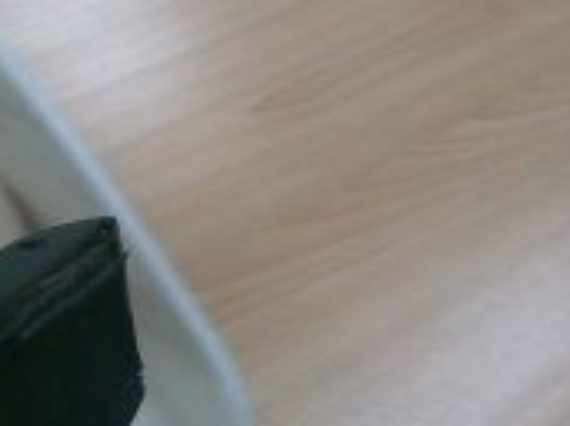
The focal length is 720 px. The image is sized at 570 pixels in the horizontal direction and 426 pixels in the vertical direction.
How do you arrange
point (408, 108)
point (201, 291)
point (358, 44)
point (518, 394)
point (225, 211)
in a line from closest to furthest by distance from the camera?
point (518, 394) → point (201, 291) → point (225, 211) → point (408, 108) → point (358, 44)

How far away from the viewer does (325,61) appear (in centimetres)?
31.1

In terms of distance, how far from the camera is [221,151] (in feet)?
0.925

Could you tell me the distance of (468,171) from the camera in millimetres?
268

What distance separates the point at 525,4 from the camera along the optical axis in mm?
332

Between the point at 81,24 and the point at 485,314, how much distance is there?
213 mm

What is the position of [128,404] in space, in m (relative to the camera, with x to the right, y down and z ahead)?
(-0.018, 0.023, 0.089)

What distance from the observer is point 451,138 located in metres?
0.280

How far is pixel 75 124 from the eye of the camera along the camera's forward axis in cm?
29.5

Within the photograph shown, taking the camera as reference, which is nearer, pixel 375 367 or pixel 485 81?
pixel 375 367

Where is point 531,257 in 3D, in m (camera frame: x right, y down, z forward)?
(0.086, 0.016, 0.242)

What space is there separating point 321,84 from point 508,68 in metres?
0.081

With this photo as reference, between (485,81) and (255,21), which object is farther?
(255,21)

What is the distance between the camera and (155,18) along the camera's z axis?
1.098 feet

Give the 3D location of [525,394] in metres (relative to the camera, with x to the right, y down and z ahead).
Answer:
(0.075, 0.057, 0.213)

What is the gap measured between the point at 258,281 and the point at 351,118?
83 millimetres

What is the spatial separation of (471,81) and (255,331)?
0.144 metres

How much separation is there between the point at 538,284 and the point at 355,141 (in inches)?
3.56

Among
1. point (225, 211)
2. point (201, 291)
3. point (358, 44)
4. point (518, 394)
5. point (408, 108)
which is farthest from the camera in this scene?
point (358, 44)

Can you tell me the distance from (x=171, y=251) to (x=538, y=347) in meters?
0.127

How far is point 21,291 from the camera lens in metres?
0.078

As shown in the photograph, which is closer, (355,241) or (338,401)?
(338,401)

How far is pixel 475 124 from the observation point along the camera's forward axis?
0.284 m
